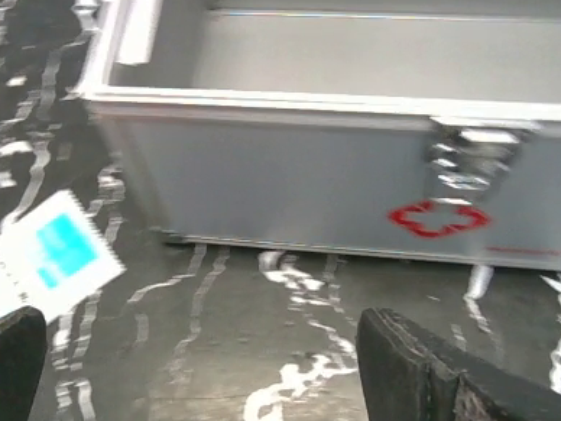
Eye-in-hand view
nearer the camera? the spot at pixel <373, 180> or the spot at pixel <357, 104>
The spot at pixel <357, 104>.
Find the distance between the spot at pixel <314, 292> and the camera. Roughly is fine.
Roughly 27 cm.
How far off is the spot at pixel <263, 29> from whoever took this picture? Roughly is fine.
Roughly 35 cm.
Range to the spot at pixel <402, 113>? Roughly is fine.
Roughly 17 cm.
